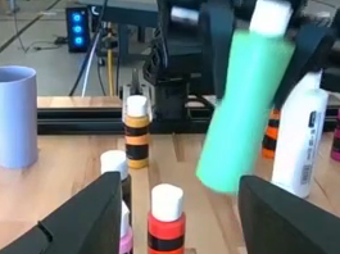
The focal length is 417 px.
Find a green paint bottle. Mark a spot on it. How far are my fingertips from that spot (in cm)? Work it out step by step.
Where the fingertips would meet: pixel (182, 191), depth ≈ 11.0 cm
Green paint bottle: pixel (247, 104), depth ≈ 33.0 cm
Forward = object depth − fingertip depth = 33.0 − 11.0 = 22.0 cm
Right of the fingertips ≈ 7.2 cm
Down from the fingertips ≈ -3.0 cm
Distance = √(forward² + right² + down²) = √(22.0² + 7.2² + (-3.0)²) = 23.3 cm
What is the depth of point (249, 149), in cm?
34.1
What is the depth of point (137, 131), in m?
0.57
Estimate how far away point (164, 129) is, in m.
0.69
